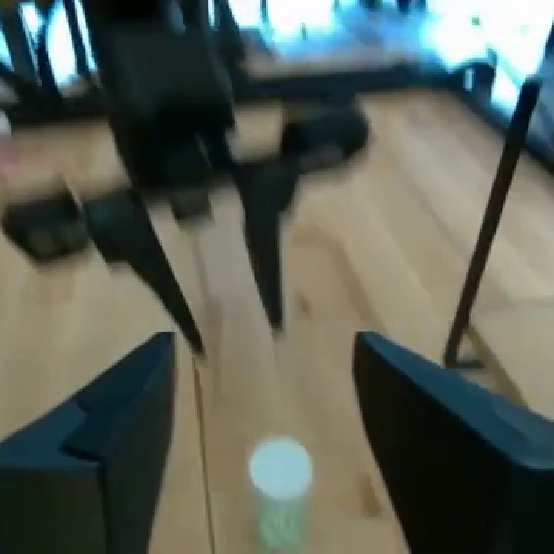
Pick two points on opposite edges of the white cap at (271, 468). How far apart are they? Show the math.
Physical size ≈ 2.5 cm
Opposite edges: (249, 471), (310, 465)
Size in pixels = sqrt((310 - 249)^2 + (471 - 465)^2) = 61 px
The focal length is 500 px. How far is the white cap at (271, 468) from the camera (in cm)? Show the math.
Depth = focal length * physical size / size in pixels = 500 * 2.5 / 61 = 20.5 cm
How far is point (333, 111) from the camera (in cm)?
24.2
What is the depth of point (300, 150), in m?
0.241
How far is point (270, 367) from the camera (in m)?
0.323
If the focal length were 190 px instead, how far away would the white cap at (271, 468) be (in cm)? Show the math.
Depth = focal length * physical size / size in pixels = 190 * 2.5 / 61 = 7.8 cm
